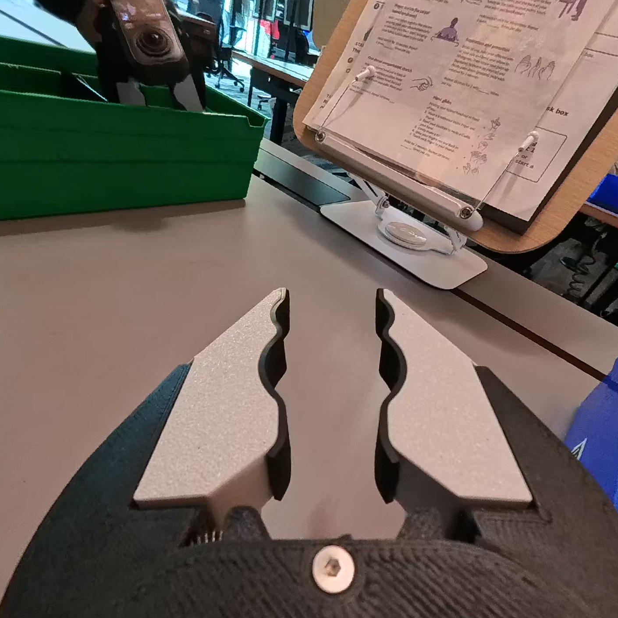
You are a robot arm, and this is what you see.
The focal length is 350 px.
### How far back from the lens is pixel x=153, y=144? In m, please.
0.361 m

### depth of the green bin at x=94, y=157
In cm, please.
33.5 cm

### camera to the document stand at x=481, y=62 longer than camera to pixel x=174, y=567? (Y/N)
Y

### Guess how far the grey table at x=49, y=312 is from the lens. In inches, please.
10.1 in

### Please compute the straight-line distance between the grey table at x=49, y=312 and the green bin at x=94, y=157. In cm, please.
15.9 cm

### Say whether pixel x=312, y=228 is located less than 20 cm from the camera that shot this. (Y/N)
N

